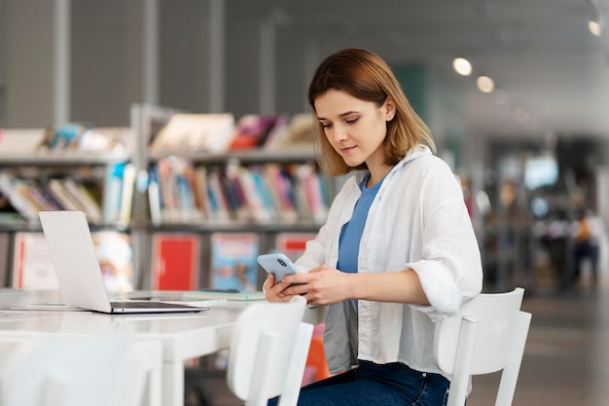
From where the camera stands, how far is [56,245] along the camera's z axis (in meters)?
2.05

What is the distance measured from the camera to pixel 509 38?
1263 cm

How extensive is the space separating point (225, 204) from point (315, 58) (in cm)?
784

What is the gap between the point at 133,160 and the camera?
217 inches

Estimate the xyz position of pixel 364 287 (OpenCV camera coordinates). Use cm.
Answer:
(12, 17, 191)

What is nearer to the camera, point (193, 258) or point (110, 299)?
point (110, 299)

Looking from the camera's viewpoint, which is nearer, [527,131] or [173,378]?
[173,378]

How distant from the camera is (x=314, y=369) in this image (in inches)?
178

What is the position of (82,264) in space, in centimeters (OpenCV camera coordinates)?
(-46, 13, 197)

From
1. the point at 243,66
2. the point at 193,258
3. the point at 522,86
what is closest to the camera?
the point at 193,258

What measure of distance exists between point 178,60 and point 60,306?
8031 millimetres

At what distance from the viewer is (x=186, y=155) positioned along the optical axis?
17.8ft

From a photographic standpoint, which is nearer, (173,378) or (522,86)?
(173,378)

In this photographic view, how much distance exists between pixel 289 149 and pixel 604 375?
9.51 feet

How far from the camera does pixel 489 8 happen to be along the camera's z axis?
37.5 ft

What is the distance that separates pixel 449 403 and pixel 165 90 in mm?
8279

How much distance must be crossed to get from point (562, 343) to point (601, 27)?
3.97m

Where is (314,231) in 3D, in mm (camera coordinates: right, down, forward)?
(55, 152, 5109)

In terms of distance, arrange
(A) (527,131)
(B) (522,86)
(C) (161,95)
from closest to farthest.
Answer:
(C) (161,95) < (B) (522,86) < (A) (527,131)

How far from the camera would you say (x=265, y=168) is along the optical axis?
5344 millimetres

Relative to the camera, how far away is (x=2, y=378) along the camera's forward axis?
1104 mm

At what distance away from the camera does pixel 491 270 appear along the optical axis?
14352 mm

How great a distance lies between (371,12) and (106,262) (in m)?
7.39
